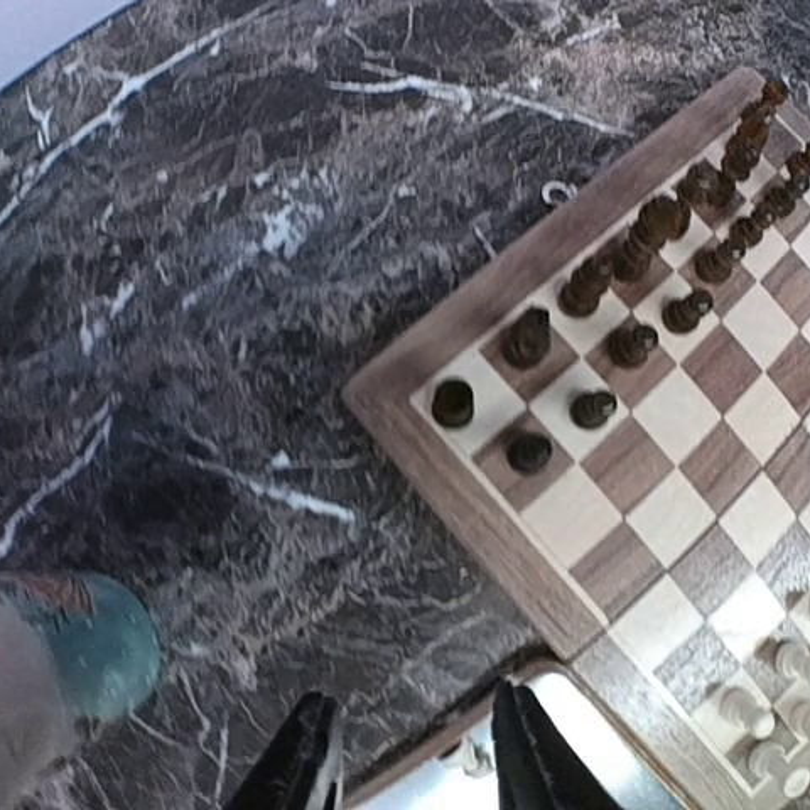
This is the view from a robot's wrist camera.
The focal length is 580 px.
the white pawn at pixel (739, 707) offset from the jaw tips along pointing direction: 6.1 centimeters.
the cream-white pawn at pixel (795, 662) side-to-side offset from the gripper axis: 16.2 centimeters to the right.
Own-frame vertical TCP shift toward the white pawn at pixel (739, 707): Down.
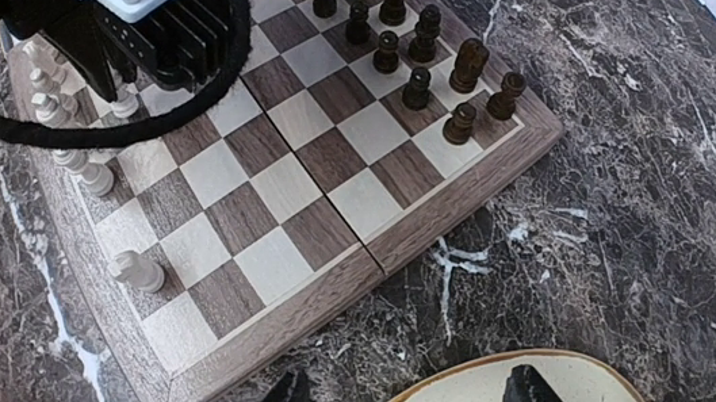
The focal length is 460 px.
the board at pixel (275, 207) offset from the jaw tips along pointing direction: 13.6 centimeters.
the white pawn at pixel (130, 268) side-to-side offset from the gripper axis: 12.6 centimeters to the left.
